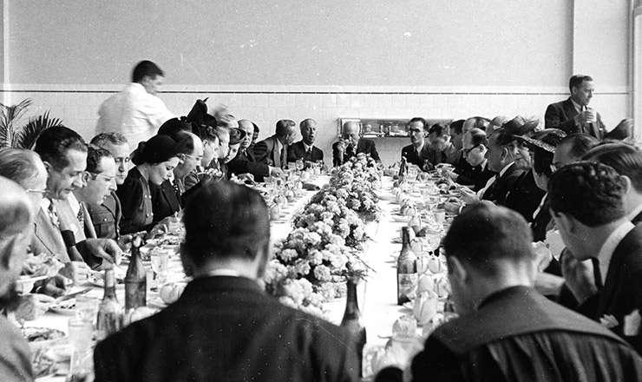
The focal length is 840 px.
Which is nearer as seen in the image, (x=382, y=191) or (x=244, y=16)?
(x=382, y=191)

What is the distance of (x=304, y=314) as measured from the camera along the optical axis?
63.3 inches

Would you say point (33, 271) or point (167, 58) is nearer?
point (33, 271)

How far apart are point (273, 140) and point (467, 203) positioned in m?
4.52

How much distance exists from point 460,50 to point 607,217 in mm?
9082

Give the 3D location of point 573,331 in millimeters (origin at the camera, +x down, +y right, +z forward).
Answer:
(248, 448, 1482)

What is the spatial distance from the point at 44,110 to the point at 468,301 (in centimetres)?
1052

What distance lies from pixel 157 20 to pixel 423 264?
29.0 ft

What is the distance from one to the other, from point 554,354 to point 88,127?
10.5m

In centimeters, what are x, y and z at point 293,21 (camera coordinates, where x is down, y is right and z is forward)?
(-225, -36, 1112)

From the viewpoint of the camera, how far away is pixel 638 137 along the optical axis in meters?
10.3

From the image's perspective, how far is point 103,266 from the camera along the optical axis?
3541mm

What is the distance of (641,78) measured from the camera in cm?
1061

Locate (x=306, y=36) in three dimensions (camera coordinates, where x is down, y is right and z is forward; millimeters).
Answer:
(-2061, -191, 11133)

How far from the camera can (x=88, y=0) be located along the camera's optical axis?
36.7 ft

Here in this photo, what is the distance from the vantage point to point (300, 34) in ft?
36.5

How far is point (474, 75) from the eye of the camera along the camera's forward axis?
36.3 ft

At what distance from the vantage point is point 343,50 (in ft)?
36.4

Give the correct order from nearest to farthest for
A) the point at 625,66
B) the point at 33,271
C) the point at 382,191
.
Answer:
the point at 33,271, the point at 382,191, the point at 625,66

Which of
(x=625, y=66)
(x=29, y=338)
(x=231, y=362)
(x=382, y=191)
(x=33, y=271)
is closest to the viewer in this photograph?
(x=231, y=362)

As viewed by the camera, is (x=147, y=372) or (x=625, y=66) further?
(x=625, y=66)

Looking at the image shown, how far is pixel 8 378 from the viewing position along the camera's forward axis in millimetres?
1552

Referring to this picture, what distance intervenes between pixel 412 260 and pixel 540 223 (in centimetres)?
162
